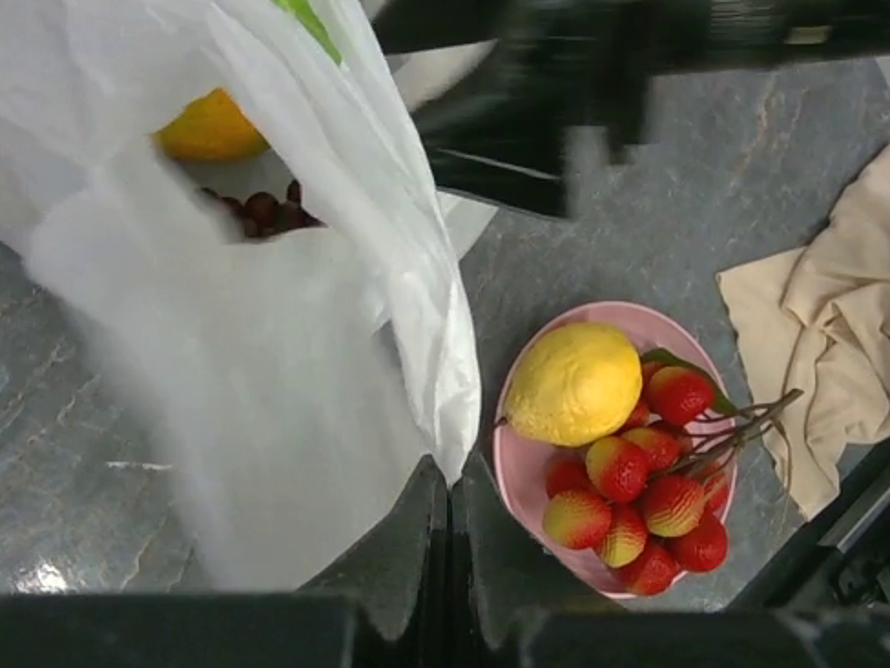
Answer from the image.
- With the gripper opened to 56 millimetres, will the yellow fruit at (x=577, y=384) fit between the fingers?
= No.
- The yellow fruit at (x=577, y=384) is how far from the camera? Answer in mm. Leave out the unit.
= 415
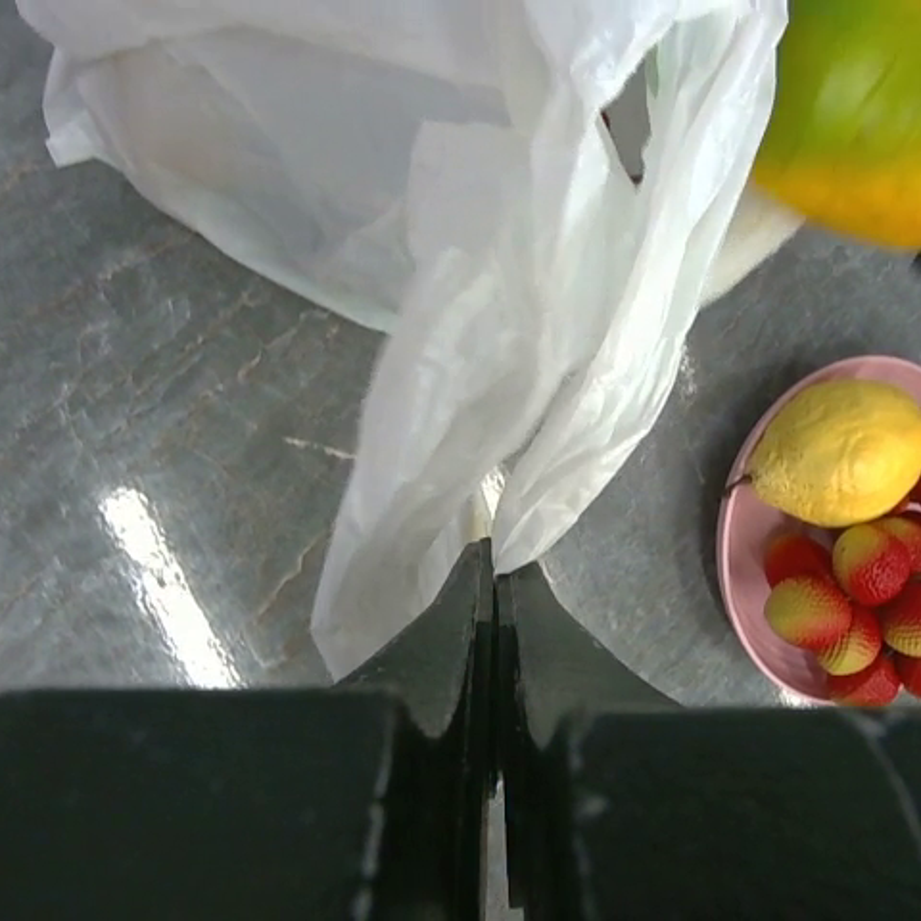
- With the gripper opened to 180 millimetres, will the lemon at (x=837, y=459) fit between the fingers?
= Yes.
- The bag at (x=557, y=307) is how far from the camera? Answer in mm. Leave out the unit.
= 127
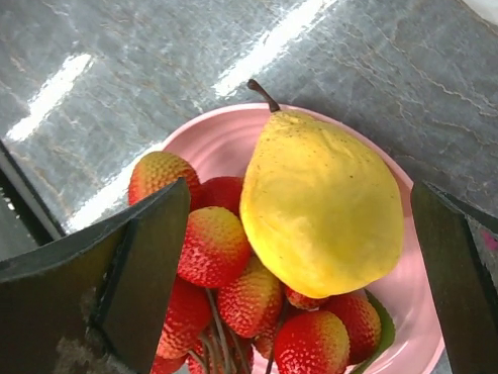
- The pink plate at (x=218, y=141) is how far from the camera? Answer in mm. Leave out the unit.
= 237
